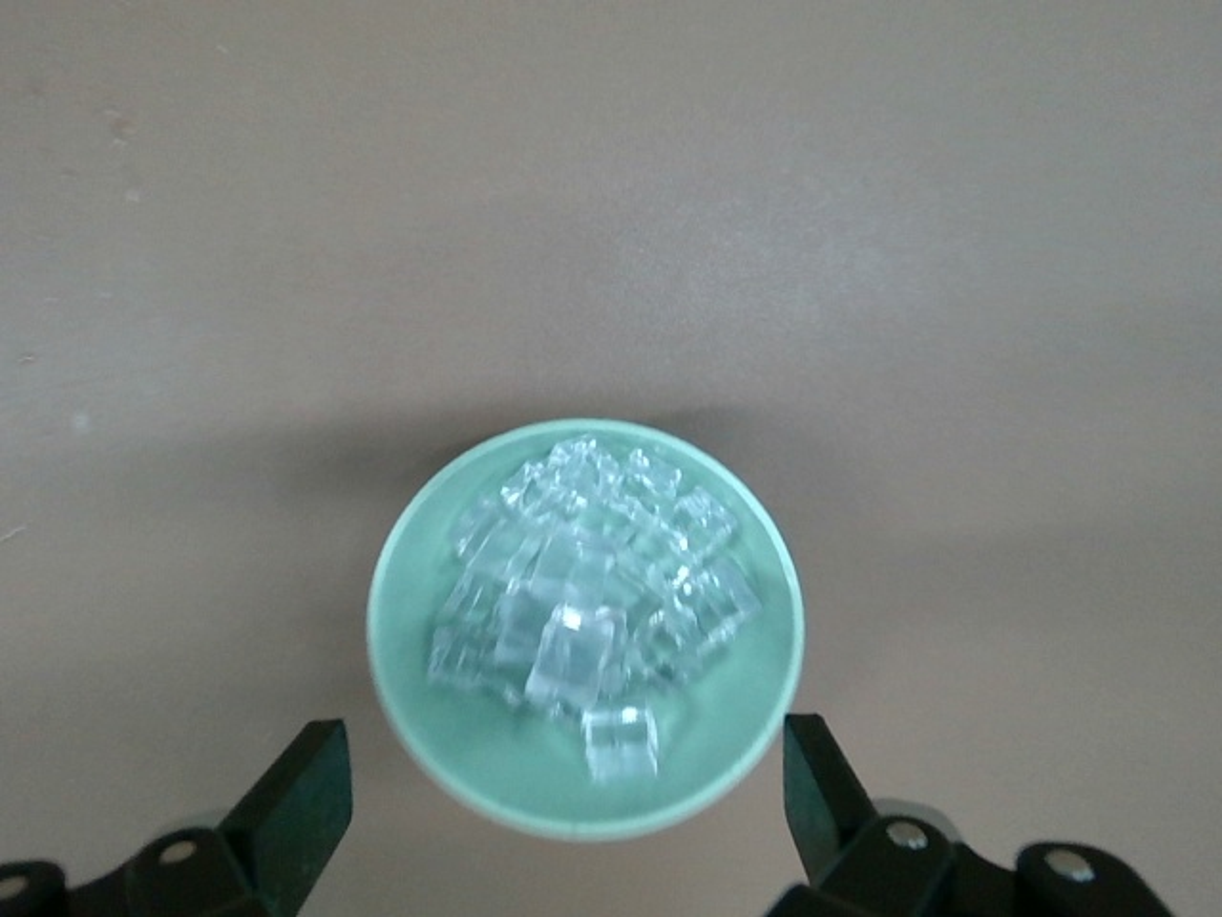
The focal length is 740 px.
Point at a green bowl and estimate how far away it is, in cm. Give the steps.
Location: (510, 765)
Opposite edges: (369, 629), (802, 629)
Size in the image = 802 - 369 = 433 px
Real size ~ 13.3 cm
Depth = focal length * real size / size in the image = 740 * 13.3 / 433 = 22.7 cm
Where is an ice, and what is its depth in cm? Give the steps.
Location: (621, 730)
Opposite edges: (616, 703), (626, 777)
Size in the image = sqrt((626 - 616)**2 + (777 - 703)**2) = 75 px
Real size ~ 2.4 cm
Depth = focal length * real size / size in the image = 740 * 2.4 / 75 = 23.7 cm
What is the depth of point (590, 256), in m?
0.257
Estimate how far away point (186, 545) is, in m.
0.275
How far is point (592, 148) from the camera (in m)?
0.252
